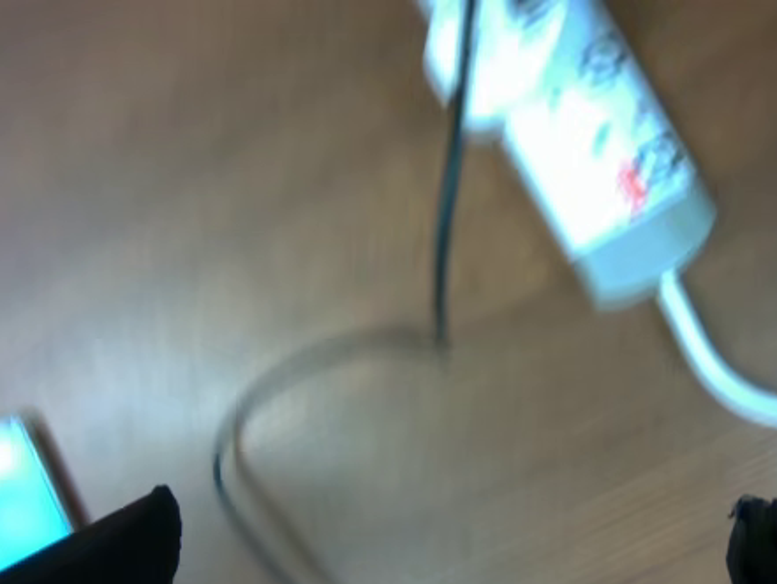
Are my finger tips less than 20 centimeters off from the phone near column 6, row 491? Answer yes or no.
no
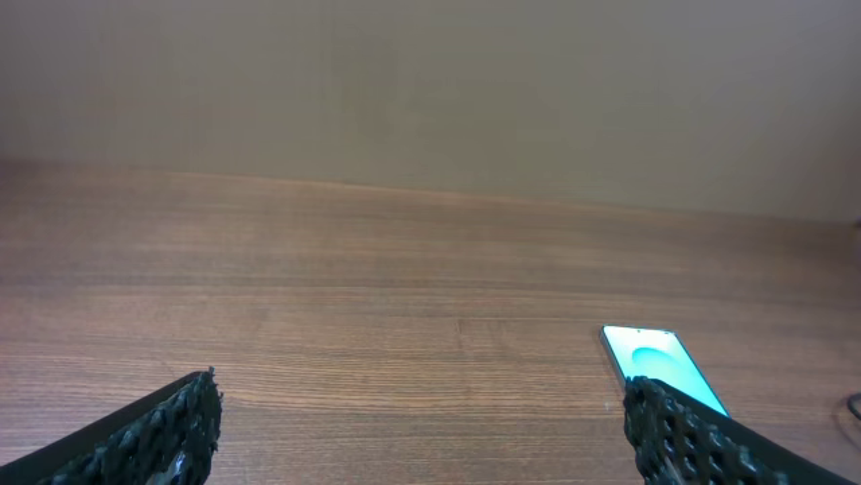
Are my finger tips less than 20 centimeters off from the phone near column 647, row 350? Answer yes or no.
no
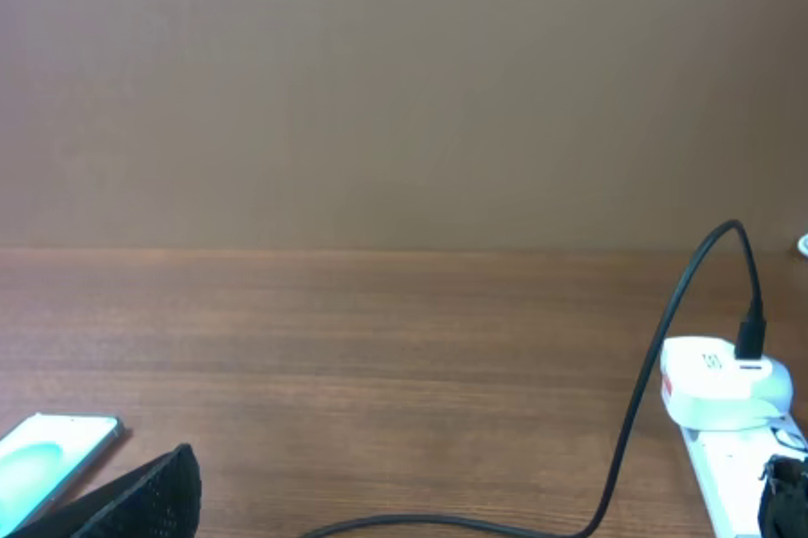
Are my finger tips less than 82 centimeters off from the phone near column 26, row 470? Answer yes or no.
yes
